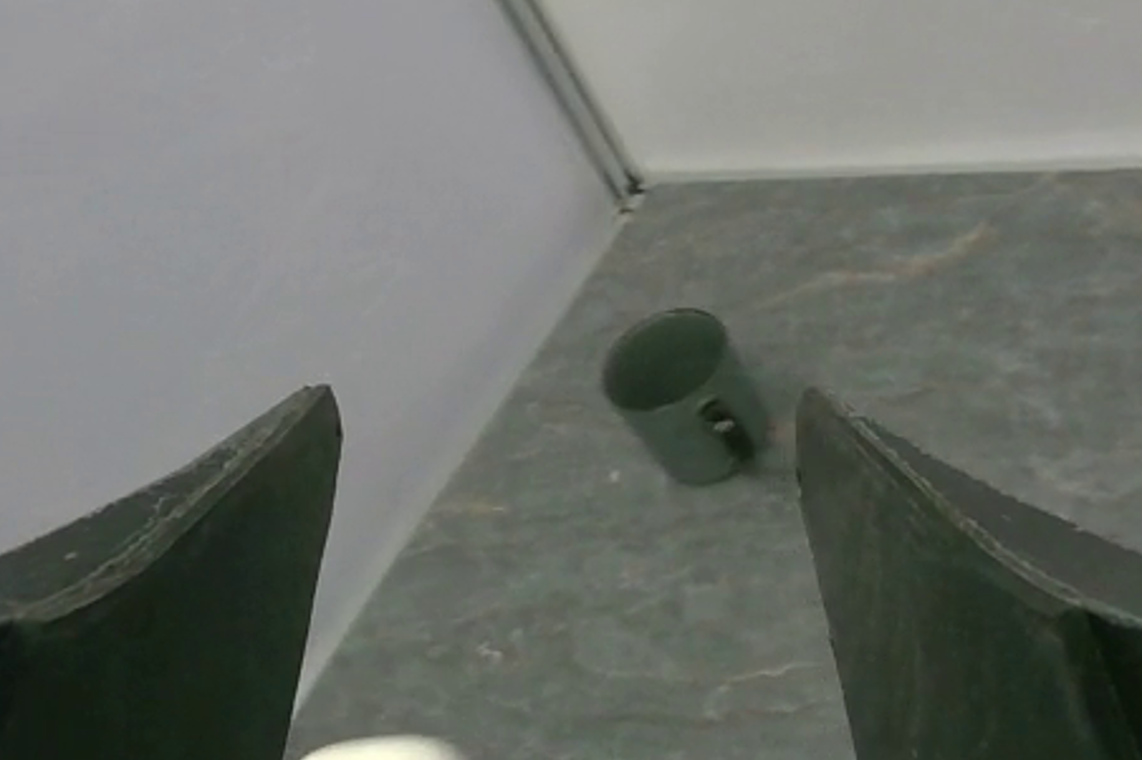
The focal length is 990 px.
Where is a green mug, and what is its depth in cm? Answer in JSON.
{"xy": [698, 377], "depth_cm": 67.6}
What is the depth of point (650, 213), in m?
0.945
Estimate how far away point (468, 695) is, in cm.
63.3
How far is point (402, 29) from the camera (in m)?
0.836
